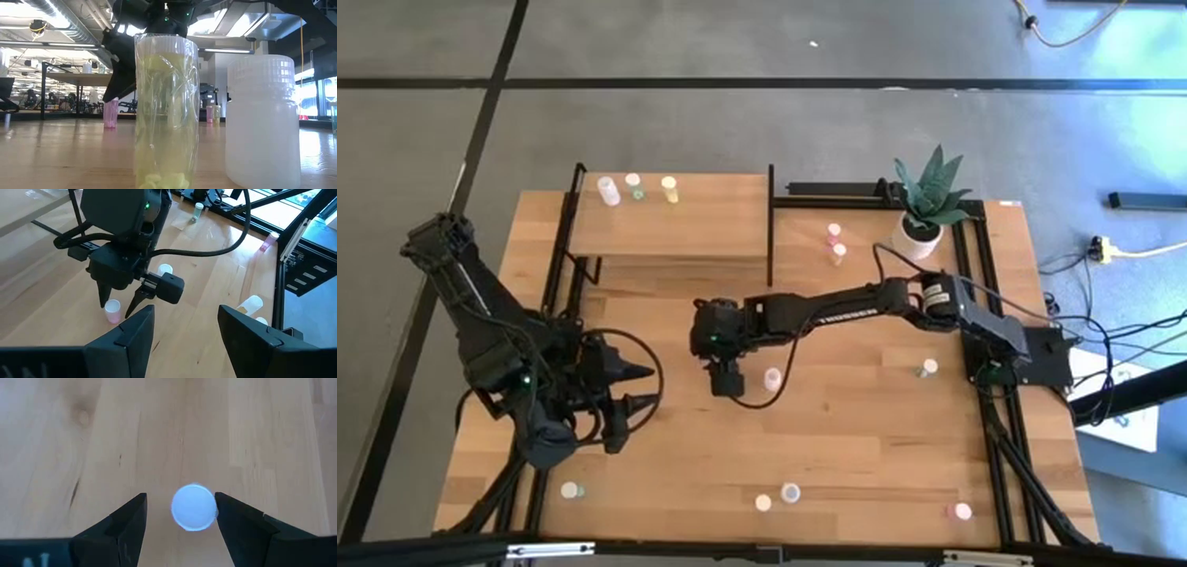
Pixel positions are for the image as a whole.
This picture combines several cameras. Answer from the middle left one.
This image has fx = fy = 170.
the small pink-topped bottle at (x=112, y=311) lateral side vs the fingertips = Left
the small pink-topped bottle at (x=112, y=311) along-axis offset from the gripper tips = 6.7 inches
